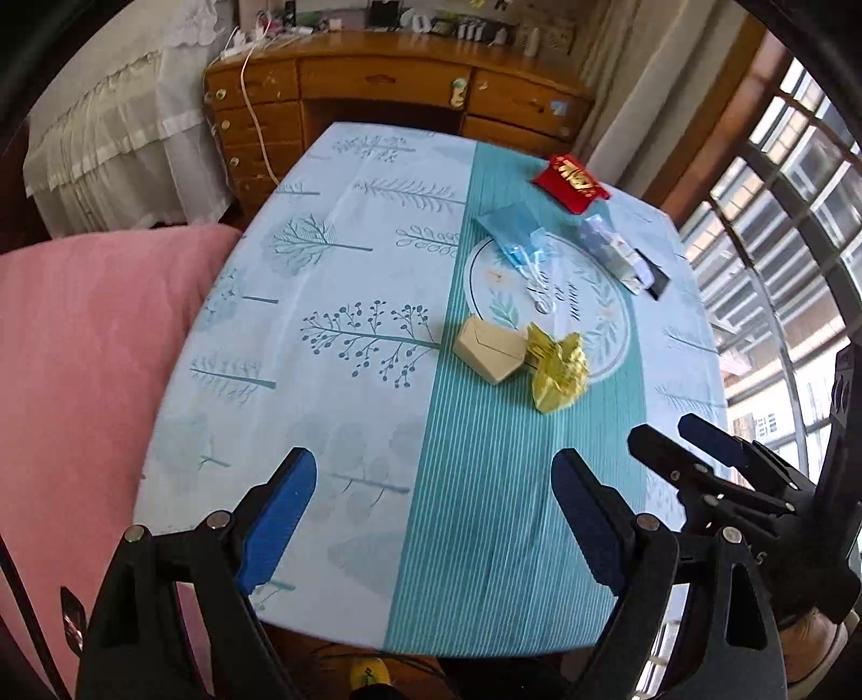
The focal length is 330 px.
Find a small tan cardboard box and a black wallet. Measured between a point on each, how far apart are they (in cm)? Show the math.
Small tan cardboard box: at (489, 350), depth ≈ 26.9 cm
Black wallet: at (658, 277), depth ≈ 37.2 cm
Gap in the image plane ≈ 29.4 cm
Depth gap = 37.2 − 26.9 = 10.3 cm
Straight-line distance = √(gap in the image plane² + depth gap²) = √(29.4² + 10.3²) = 31.2 cm
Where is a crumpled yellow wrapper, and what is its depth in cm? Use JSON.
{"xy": [558, 372], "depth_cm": 25.0}
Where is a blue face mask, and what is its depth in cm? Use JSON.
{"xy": [515, 237], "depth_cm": 31.7}
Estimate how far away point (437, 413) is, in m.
0.266
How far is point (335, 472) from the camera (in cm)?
23.5
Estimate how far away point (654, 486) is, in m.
0.261
